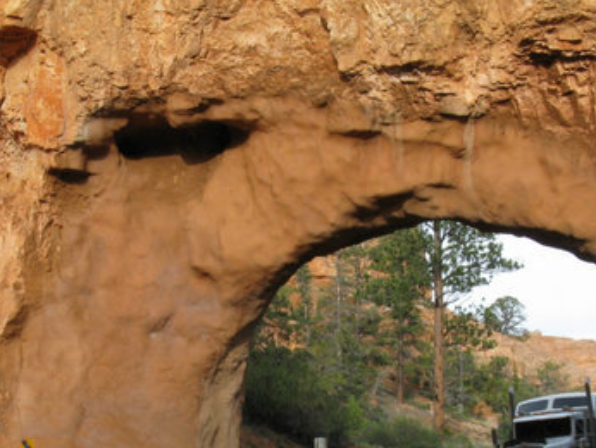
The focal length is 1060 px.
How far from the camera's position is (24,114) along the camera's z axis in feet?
67.8

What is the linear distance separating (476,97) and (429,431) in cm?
2593

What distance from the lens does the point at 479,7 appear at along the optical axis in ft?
62.5

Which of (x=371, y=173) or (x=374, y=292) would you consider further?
(x=374, y=292)

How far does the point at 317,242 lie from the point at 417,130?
2.96 metres

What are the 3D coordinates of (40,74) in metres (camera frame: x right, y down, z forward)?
(-4.99, -2.87, 20.64)

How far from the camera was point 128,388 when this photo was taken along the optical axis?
828 inches

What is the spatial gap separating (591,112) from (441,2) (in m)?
3.37

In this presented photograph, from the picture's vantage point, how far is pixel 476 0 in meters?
19.0

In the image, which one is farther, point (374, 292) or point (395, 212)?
point (374, 292)

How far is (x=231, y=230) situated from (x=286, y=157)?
1848 mm

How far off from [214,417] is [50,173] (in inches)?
234

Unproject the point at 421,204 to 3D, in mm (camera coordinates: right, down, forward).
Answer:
(2398, -377, 20743)

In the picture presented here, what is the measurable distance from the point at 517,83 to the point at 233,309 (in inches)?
279

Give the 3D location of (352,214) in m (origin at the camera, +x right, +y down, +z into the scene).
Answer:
(1.06, -0.18, 20.72)

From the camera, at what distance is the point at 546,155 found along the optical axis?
19.9m

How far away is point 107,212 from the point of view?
2143cm

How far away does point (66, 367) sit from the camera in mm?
20733

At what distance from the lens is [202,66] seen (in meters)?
20.1

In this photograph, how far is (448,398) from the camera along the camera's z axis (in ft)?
223
